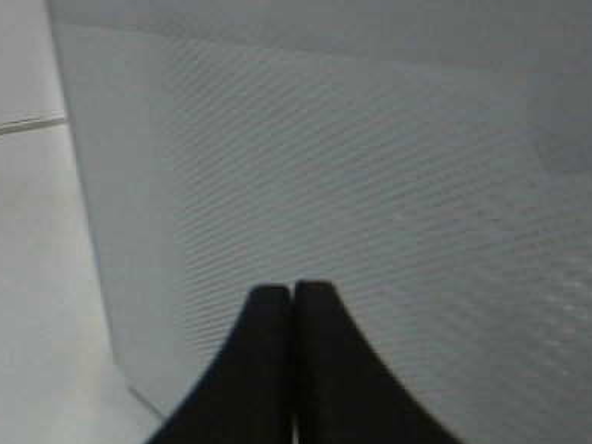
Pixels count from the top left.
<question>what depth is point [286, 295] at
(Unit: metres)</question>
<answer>0.115 metres</answer>
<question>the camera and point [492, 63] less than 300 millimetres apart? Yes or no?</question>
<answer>yes</answer>
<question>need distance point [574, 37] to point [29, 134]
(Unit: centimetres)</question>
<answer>45.7 centimetres</answer>
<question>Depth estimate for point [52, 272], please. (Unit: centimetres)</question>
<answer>40.6 centimetres</answer>
